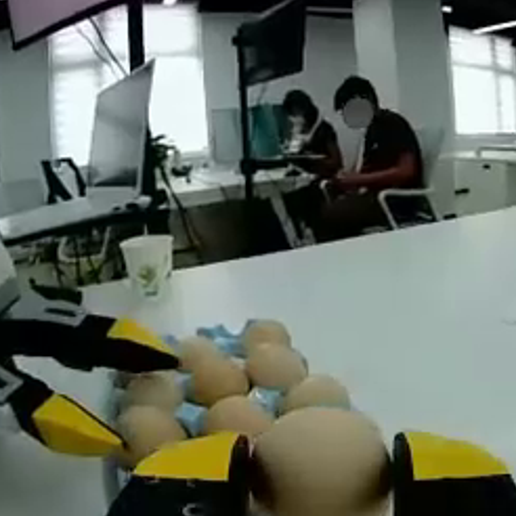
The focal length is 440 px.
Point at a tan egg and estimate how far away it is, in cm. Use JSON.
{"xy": [277, 366], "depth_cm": 28.4}
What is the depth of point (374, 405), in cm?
31.3
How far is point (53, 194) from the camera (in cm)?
212.2
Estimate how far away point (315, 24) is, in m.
4.86
